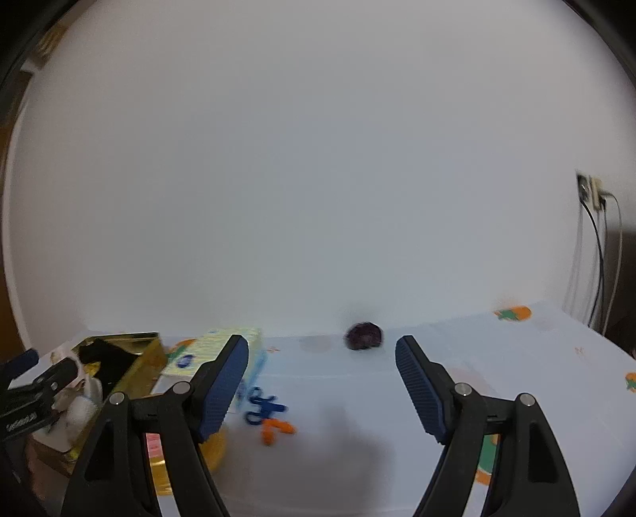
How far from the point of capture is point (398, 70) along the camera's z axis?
0.895 feet

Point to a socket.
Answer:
(592,191)

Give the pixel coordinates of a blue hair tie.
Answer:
(262, 406)

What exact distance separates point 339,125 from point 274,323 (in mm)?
332

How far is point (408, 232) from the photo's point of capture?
352 millimetres

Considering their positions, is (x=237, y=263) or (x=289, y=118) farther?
(x=237, y=263)

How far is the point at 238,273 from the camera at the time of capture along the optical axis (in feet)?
1.28

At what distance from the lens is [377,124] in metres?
0.31

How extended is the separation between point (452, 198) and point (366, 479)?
37.7 centimetres

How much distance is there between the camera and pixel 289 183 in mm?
342

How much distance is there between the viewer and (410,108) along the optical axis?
0.29 metres

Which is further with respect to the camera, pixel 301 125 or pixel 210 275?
pixel 210 275

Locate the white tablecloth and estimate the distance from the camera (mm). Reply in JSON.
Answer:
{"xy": [517, 358], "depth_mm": 245}

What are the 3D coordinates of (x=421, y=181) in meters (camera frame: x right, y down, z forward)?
(0.153, -0.137, 0.328)

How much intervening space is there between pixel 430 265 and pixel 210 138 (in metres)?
0.40

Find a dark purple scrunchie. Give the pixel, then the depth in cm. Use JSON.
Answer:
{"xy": [365, 336], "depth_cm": 35.7}

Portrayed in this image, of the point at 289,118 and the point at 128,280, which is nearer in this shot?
the point at 289,118

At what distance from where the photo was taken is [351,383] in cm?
27.9

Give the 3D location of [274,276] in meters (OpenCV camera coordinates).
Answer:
(-0.071, 0.006, 0.388)

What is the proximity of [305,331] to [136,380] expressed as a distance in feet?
0.92

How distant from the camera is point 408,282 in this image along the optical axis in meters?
0.37
